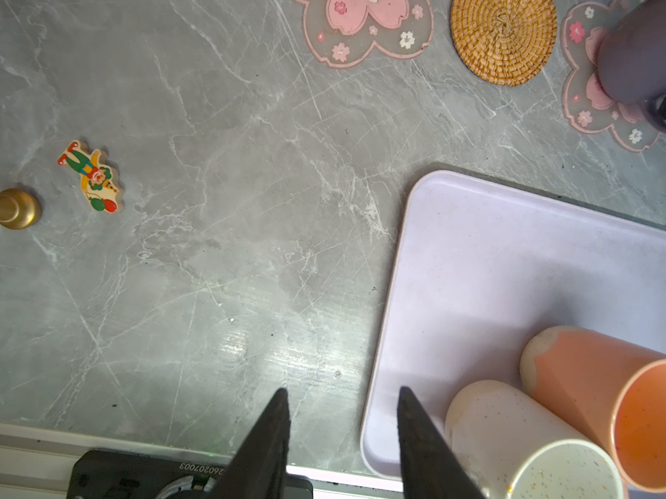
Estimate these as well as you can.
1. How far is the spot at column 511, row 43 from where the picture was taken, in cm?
It's 25.6 centimetres away.
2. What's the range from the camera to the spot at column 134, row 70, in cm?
23.4 centimetres, roughly.
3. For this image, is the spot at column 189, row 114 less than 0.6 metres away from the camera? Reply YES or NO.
YES
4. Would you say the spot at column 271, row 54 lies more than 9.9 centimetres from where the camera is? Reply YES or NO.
YES
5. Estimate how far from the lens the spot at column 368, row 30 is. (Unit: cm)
Estimated at 24.7 centimetres.
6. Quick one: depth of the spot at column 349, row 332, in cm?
I'd say 26.1 centimetres.
